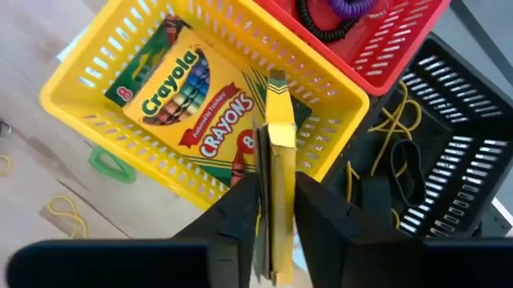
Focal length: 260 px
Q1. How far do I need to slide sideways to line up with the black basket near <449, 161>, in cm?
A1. right 15.6

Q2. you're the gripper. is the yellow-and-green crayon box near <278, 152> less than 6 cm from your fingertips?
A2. Yes.

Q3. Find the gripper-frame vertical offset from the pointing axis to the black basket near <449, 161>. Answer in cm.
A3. down 3.7

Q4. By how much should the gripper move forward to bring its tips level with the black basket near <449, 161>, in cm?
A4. 10.7

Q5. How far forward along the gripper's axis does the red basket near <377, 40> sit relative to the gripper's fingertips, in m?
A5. 0.128

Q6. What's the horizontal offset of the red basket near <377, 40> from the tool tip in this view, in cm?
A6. right 8.7

